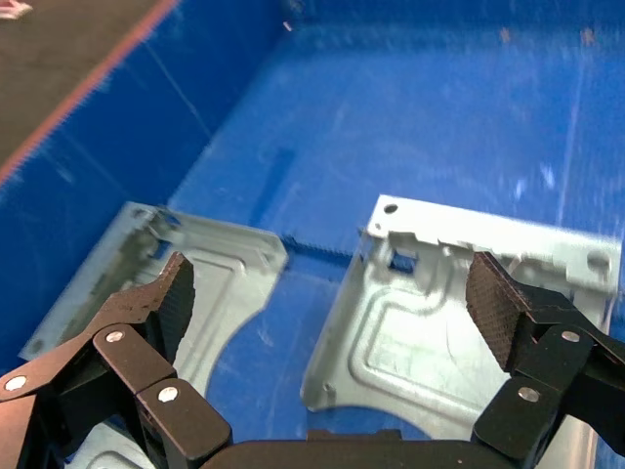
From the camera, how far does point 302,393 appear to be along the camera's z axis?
0.663 feet

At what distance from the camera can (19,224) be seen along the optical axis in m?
0.23

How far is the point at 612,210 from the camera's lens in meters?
0.23

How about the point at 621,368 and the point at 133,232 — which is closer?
the point at 621,368

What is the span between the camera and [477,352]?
20.2 cm

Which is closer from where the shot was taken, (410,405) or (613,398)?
(613,398)

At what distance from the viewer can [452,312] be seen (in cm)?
21.4

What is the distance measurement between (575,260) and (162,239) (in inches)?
9.44

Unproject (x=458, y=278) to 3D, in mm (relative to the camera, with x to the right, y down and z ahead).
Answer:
(76, 23, 223)

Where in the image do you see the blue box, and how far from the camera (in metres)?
(430,108), 0.303 metres

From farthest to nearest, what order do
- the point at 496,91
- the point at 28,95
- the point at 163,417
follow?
the point at 28,95 → the point at 496,91 → the point at 163,417

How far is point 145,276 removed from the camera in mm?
273

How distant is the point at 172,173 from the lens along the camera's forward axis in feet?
1.03

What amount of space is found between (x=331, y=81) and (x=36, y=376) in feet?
1.02

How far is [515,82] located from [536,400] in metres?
0.28

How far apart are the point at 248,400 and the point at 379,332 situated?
0.246 feet

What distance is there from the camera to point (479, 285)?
5.58 inches

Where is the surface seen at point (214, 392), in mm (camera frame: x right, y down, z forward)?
(-52, 83, 221)
